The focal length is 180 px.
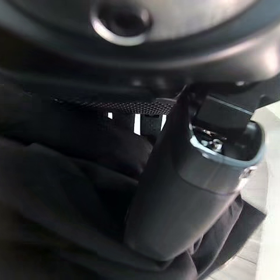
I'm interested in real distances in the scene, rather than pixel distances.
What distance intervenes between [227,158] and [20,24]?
79 mm

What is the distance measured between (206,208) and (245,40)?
6.7 centimetres

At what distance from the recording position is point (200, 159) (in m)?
0.068

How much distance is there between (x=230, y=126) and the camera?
0.072 m

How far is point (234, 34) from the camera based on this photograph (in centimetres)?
4.5

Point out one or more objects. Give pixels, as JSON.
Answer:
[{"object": "black cloth", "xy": [36, 193]}]

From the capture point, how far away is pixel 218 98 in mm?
68

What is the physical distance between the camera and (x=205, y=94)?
2.68 inches

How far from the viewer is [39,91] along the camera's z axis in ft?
0.238

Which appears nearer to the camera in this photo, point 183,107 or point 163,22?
point 163,22

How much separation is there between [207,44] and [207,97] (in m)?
0.021

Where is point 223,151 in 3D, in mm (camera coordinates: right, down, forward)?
(36, 5, 76)

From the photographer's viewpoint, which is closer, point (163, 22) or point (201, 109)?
point (163, 22)

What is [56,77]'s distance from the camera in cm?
6.5

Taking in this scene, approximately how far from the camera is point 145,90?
0.070 m

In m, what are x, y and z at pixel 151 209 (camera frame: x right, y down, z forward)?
(0.006, 0.036, 0.090)

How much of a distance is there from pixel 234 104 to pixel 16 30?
0.075 meters
